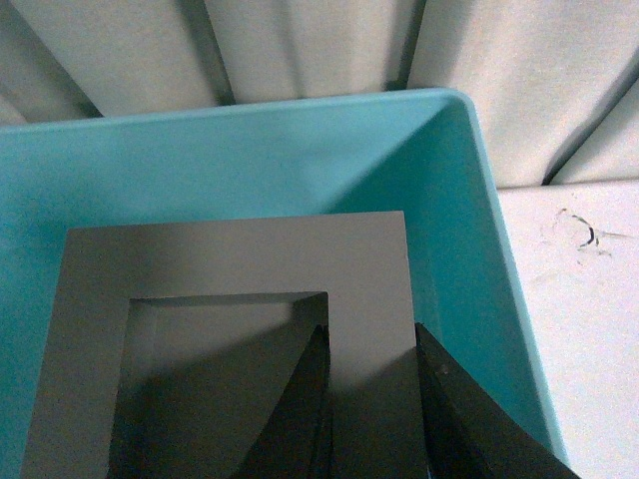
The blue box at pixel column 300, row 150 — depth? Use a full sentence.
The estimated depth of the blue box at pixel column 300, row 150 from the camera is 7.6 in.
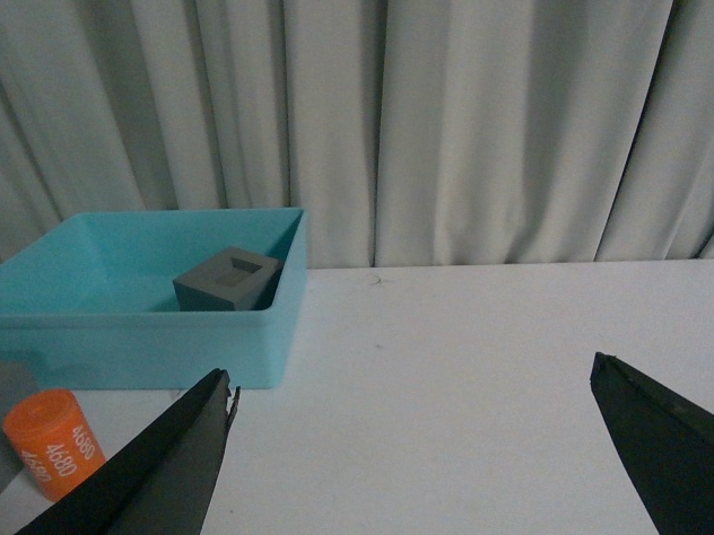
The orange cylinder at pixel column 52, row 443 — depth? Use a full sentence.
The estimated depth of the orange cylinder at pixel column 52, row 443 from the camera is 12.5 in.
